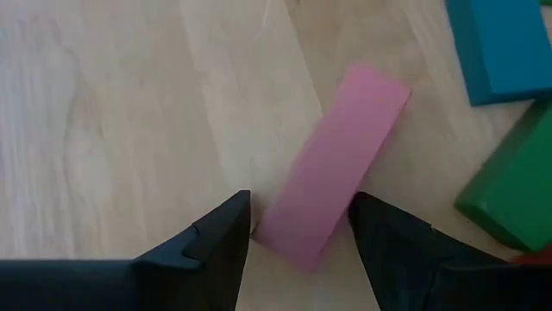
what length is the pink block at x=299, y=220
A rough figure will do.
0.07 m
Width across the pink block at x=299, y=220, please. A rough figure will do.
0.02 m
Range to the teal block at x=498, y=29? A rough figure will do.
0.10 m
